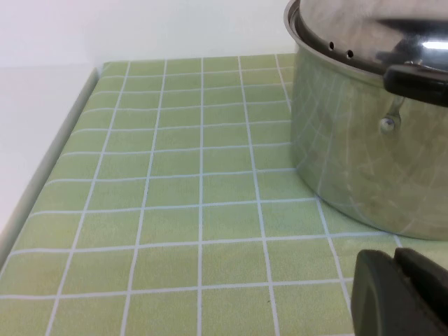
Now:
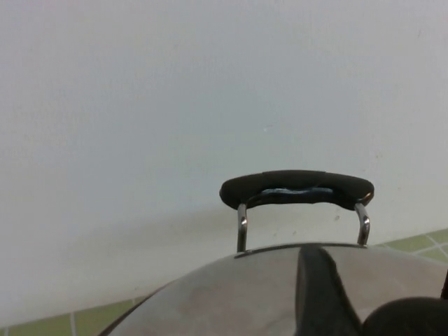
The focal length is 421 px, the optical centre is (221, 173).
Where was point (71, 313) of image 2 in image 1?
[264, 56]
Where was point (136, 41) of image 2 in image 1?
out of view
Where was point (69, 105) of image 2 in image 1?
out of view
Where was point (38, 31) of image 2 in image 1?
out of view
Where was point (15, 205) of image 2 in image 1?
out of view
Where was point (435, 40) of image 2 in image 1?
out of view
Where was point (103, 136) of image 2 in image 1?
out of view
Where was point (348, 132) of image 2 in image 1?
out of view
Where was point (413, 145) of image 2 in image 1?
out of view
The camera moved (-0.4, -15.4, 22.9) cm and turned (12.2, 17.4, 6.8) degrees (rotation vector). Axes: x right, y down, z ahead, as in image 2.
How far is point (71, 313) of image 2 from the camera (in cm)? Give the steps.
Same point in image 1: (264, 56)
Lens distortion: small
With the camera's turn undone = (264, 56) rotated by (-12.2, -17.4, -6.8) degrees = (127, 151)
Disparity in y = 151 - 313 = -162 px
Pixels from centre = 151 - 173 = -22 px
Depth = (focal length * move down - pixels from centre * move ahead) / disparity = (421 * (-15.4) - (-22) * 22.9) / (-162) = (-6483.4 - (-503.8)) / (-162) = -5979.6 / (-162) = 36.9 cm
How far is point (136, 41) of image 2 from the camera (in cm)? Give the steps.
Same point in image 1: out of view, so can't triangulate
Depth: about 26.4 cm
